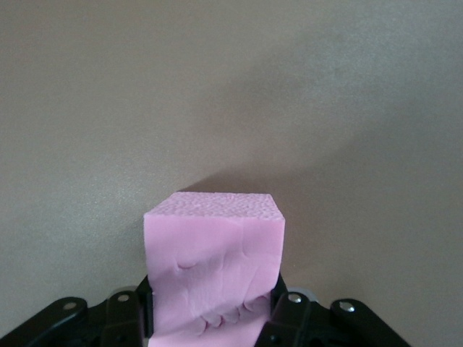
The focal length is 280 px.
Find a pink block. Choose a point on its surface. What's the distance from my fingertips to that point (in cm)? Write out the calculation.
Where the fingertips would meet: pixel (216, 282), depth ≈ 16.4 cm
Pink block: pixel (214, 243), depth ≈ 11.9 cm
Forward = object depth - fingertip depth = 11.9 - 16.4 = -4.5 cm
Right of the fingertips ≈ 0.2 cm
Down from the fingertips ≈ -3.4 cm
Straight-line distance = sqrt(forward^2 + right^2 + down^2) = sqrt((-4.5)^2 + 0.2^2 + (-3.4)^2) = 5.6 cm
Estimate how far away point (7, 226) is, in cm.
18.2
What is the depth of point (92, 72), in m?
0.171
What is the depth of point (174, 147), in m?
0.175
